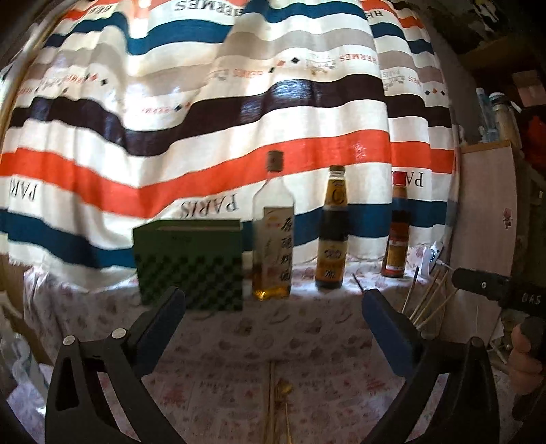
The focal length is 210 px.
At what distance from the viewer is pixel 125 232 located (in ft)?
1.087

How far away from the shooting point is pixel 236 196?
0.393 metres

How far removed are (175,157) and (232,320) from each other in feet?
0.978

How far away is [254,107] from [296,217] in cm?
23.5

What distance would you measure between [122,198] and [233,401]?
415 millimetres

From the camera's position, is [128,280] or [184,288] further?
[128,280]

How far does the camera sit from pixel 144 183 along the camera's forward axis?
347 millimetres

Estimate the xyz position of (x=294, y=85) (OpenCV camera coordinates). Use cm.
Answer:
(4.5, -28.1, 34.2)

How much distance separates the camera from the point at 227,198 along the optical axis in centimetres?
39.8

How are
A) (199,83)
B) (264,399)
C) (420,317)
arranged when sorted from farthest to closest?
(199,83)
(420,317)
(264,399)

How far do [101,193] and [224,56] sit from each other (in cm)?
34.1

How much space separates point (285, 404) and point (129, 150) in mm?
551

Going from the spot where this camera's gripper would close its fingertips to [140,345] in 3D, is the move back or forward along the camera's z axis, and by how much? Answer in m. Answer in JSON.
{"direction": "back", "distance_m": 0.074}

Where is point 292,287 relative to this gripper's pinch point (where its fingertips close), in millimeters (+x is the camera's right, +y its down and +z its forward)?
(42, 84, 278)

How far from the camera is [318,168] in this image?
393 millimetres

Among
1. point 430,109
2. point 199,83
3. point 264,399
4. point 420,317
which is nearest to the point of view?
point 264,399

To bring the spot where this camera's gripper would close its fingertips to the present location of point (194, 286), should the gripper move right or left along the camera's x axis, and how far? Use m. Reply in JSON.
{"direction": "left", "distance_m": 0.117}

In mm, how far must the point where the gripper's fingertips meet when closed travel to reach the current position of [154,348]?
81

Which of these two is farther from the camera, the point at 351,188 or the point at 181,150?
the point at 351,188

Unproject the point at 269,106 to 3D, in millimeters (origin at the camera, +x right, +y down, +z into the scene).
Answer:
(-5, -233, 356)

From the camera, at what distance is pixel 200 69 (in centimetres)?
31.9

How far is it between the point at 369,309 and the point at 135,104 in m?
0.525

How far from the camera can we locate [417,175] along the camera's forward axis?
0.397 metres

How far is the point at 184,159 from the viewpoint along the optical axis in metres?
0.332

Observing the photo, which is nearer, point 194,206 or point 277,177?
point 277,177

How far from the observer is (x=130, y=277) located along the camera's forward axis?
0.358 metres

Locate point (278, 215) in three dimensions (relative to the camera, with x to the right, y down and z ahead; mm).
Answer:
(11, -21, 341)
